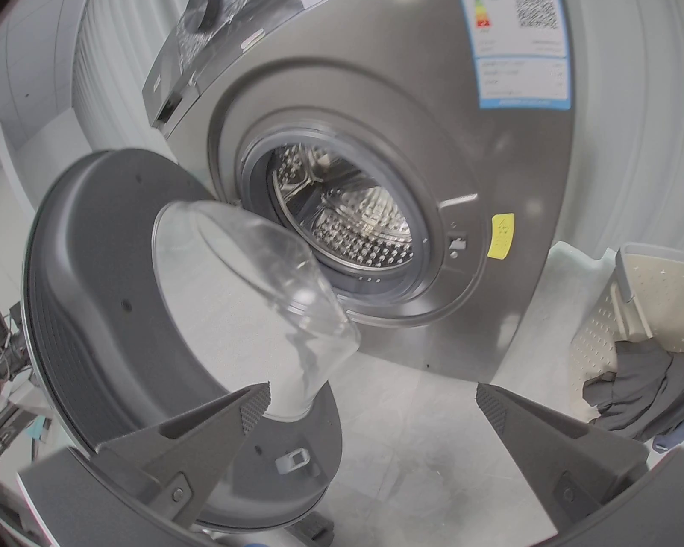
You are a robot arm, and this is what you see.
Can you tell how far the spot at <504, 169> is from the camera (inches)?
5.4 inches
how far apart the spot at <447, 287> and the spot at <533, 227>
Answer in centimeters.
13.1 centimeters
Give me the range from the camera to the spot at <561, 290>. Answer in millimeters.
526 millimeters
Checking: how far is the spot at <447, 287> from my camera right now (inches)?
10.4 inches
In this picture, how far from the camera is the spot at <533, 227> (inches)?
6.0 inches
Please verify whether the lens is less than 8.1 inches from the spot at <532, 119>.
yes
